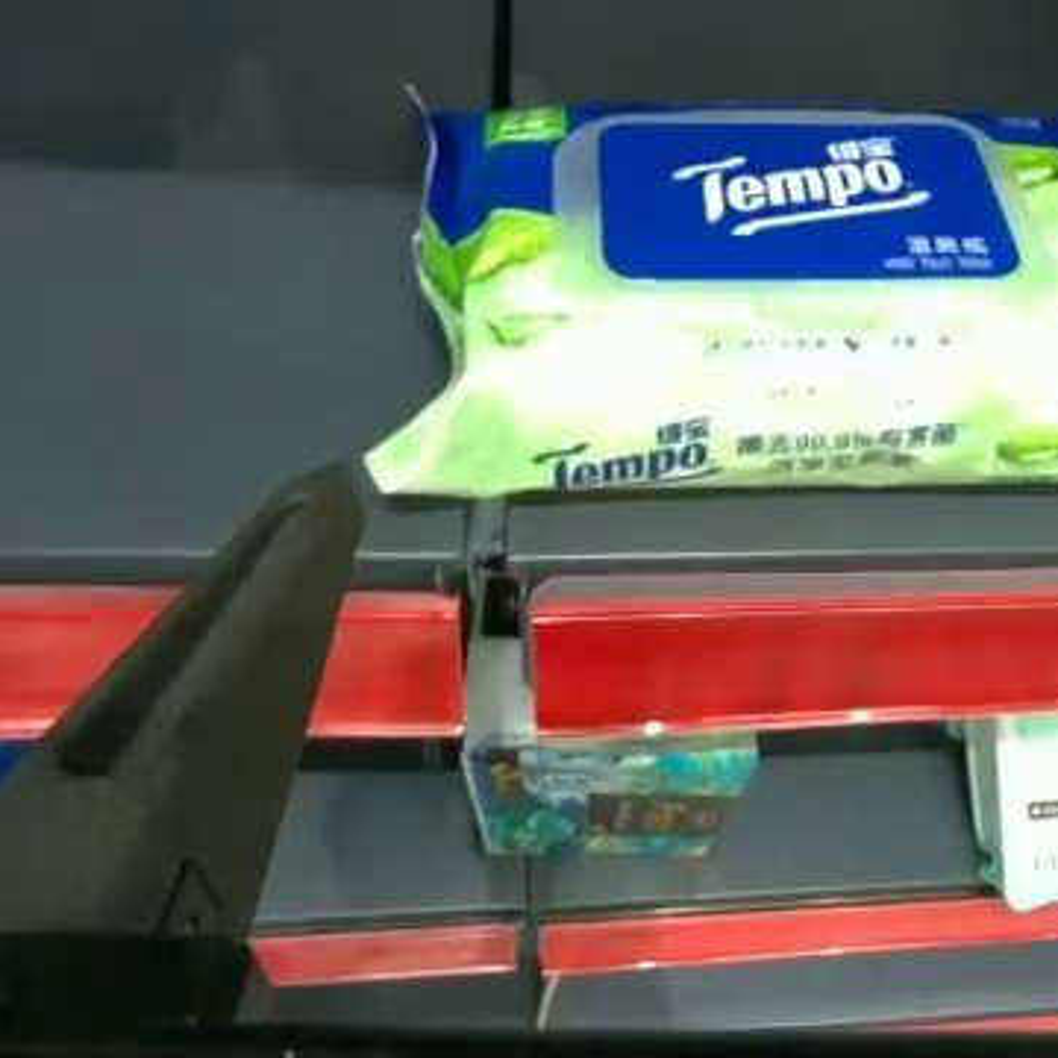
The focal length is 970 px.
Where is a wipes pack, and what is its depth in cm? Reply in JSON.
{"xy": [768, 298], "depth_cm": 21.4}
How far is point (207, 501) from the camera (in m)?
0.231
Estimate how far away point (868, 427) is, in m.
0.221
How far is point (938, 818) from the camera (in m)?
0.625
